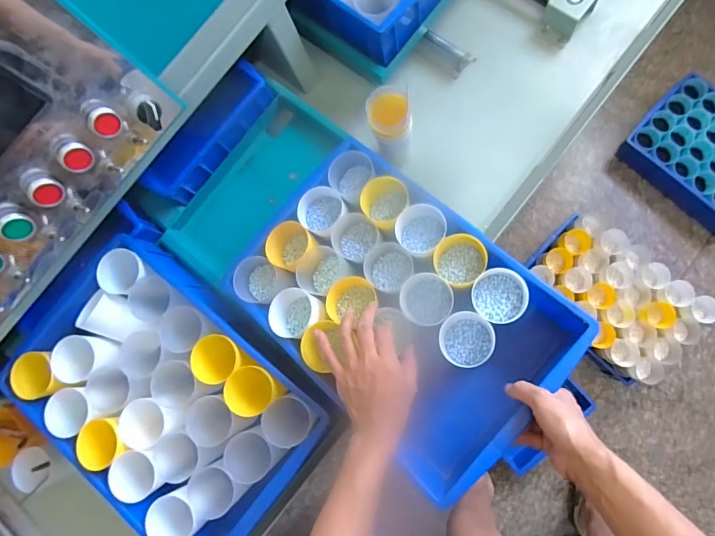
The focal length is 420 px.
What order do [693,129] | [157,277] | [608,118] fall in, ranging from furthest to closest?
1. [608,118]
2. [693,129]
3. [157,277]

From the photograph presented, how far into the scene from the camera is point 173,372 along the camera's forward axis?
22.92 inches

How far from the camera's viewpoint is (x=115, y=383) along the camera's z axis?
23.70 inches

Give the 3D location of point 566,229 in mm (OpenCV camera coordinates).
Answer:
(557, -102, 1075)

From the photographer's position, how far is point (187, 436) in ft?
1.866

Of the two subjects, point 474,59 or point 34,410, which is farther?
point 474,59

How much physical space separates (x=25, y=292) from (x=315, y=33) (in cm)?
57.4

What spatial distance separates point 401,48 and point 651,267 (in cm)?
79.6

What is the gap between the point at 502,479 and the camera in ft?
3.674

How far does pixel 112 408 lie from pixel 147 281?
0.179 metres

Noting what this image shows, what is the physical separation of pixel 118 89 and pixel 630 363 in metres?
1.078

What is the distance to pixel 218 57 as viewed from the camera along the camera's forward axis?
0.598m

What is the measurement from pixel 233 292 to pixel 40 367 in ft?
0.958

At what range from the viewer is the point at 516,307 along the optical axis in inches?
19.34

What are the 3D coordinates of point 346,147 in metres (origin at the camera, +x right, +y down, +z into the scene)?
(-0.014, -0.170, 0.595)

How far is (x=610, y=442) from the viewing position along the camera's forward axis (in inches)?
42.17

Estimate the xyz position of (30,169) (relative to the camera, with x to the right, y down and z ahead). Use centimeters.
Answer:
(-31.7, -9.6, 43.7)

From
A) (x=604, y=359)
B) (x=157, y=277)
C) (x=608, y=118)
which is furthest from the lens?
(x=608, y=118)

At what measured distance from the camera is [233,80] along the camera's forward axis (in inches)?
25.66

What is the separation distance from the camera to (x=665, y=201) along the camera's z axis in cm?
114.4

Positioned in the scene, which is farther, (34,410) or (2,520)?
(2,520)

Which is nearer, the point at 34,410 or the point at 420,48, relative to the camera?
the point at 34,410

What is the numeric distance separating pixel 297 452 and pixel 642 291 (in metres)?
0.900
